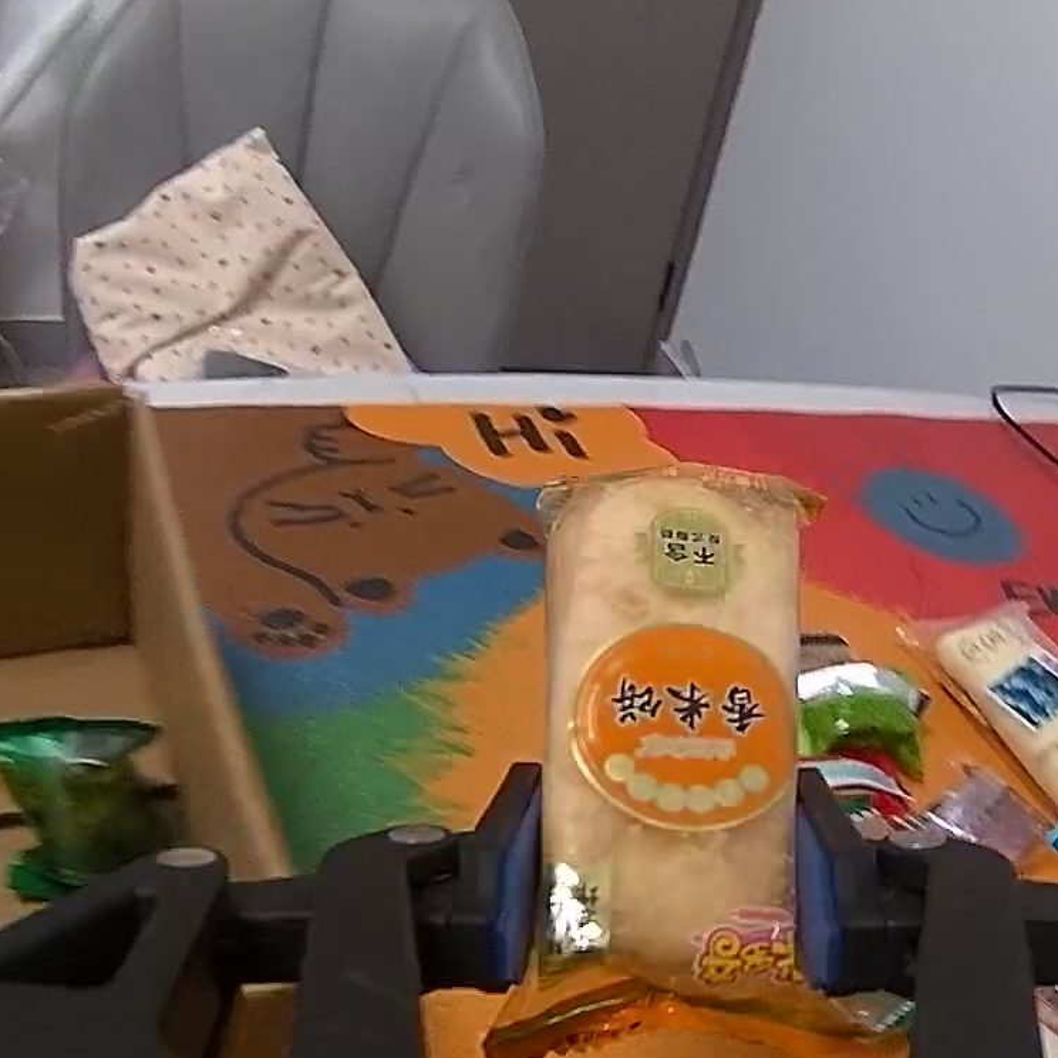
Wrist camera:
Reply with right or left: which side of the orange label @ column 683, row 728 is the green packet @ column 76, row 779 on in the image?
left

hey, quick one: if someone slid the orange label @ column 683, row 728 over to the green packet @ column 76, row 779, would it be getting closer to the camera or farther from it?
farther

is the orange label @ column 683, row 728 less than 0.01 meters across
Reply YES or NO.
NO

